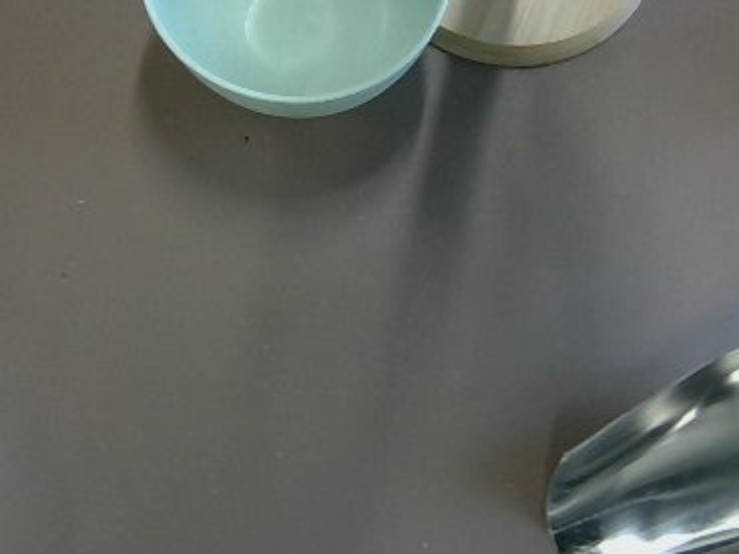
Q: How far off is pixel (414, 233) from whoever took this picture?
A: roughly 439 mm
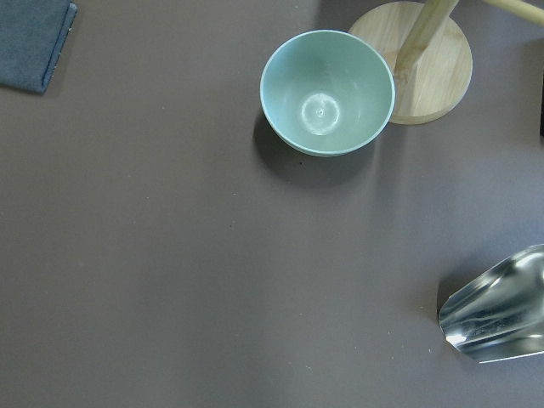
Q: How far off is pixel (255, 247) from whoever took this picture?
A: roughly 421 mm
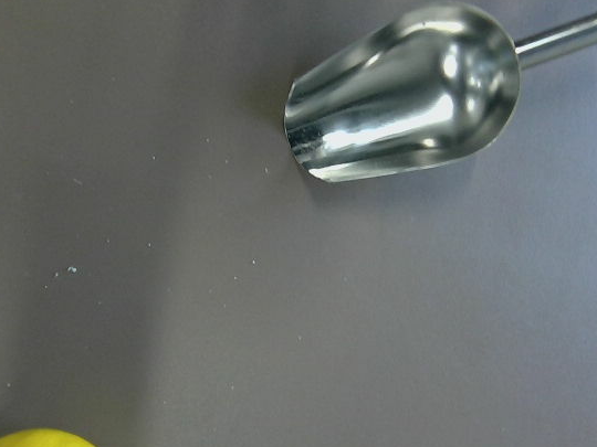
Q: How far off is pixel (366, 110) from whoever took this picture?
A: roughly 329 mm
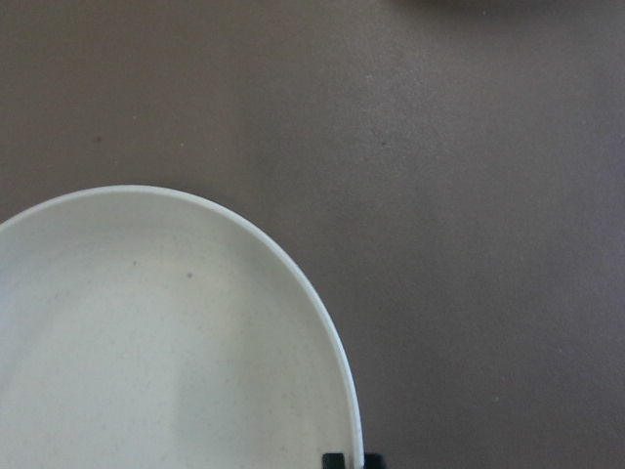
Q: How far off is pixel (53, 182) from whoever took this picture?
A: roughly 228 mm
